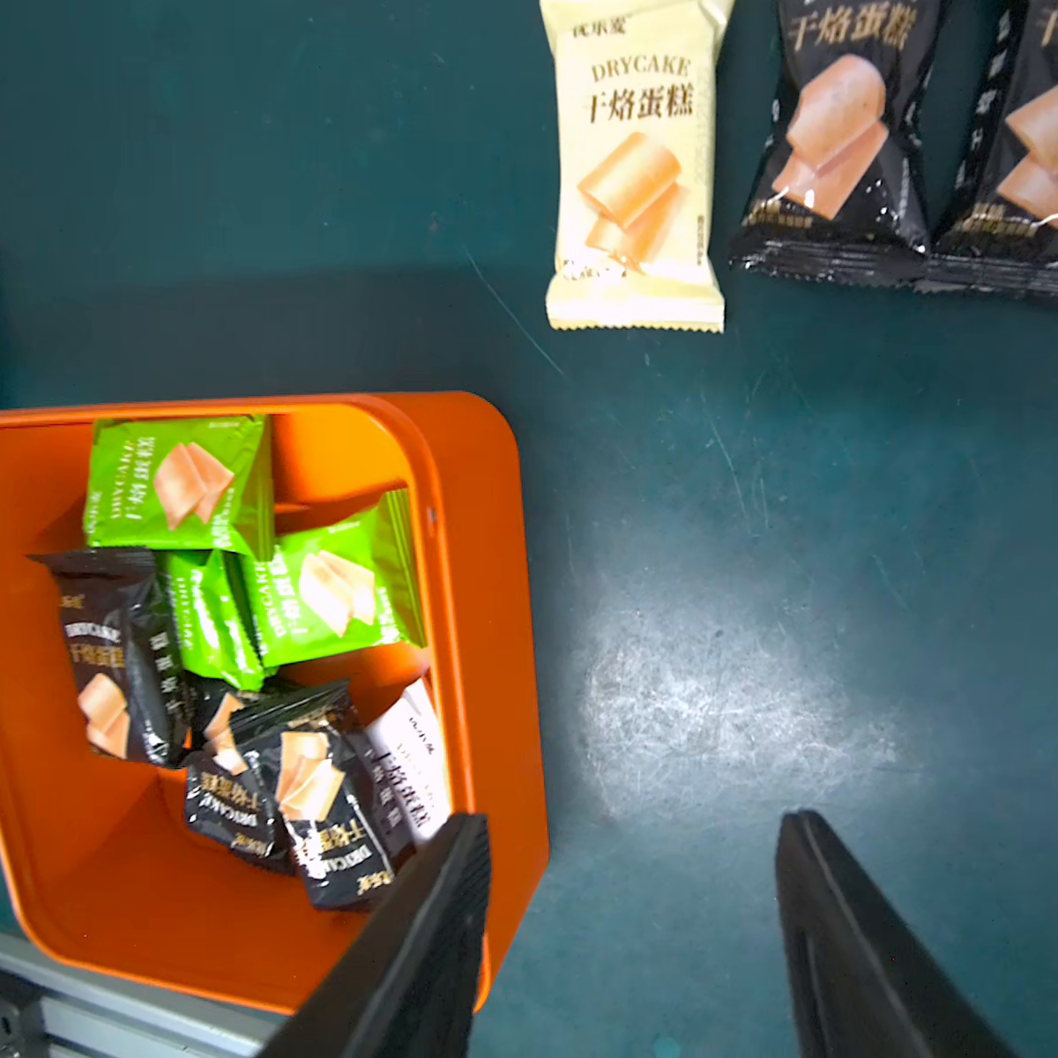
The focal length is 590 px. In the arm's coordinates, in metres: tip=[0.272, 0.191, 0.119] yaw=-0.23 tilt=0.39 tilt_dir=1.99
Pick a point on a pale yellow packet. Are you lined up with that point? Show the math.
Pale yellow packet: at (632, 49)
Going straight down, the gripper lands at: (686, 630)
Error right in the image ≈ -0.017 m
Error up in the image ≈ 0.160 m
Image right, in the arm's axes = (cos(yaw), sin(yaw)) = (cos(-0.23), sin(-0.23)) = (0.974, -0.228)
Image up, in the arm's axes = (-sin(yaw), cos(yaw)) = (0.228, 0.974)
Move = error right · image right + error up · image up = -0.017 · (0.974, -0.228) + 0.160 · (0.228, 0.974) = (0.020, 0.160) m
Goal = tip + move = (0.272, 0.191) + (0.020, 0.160) = (0.292, 0.351) m
Distance to move = √(0.020² + 0.160²) = 0.161 m
Lined up (within 0.02 m)? 0.161 ≥ 0.02, so no
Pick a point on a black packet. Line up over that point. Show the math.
Black packet: at (1002, 251)
Going straight down, the gripper lands at: (686, 630)
Error right in the image ≈ 0.080 m
Error up in the image ≈ 0.106 m
Image right, in the arm's axes = (cos(yaw), sin(yaw)) = (cos(-0.23), sin(-0.23)) = (0.974, -0.228)
Image up, in the arm's axes = (-sin(yaw), cos(yaw)) = (0.228, 0.974)
Move = error right · image right + error up · image up = 0.080 · (0.974, -0.228) + 0.106 · (0.228, 0.974) = (0.102, 0.085) m
Goal = tip + move = (0.272, 0.191) + (0.102, 0.085) = (0.374, 0.276) m
Distance to move = √(0.102² + 0.085²) = 0.133 m
Lined up already (within 0.02 m)? 0.133 ≥ 0.02, so no
